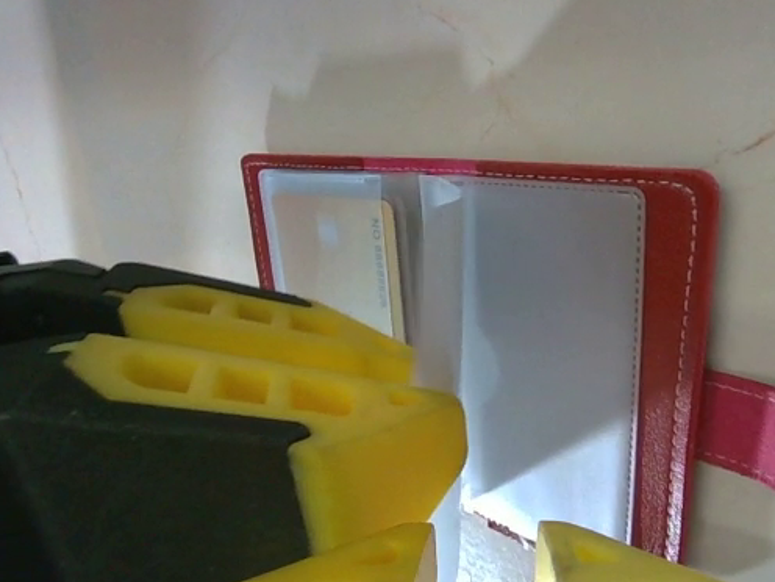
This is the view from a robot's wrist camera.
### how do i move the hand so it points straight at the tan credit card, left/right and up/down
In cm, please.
4.3cm to the left, 1.7cm up

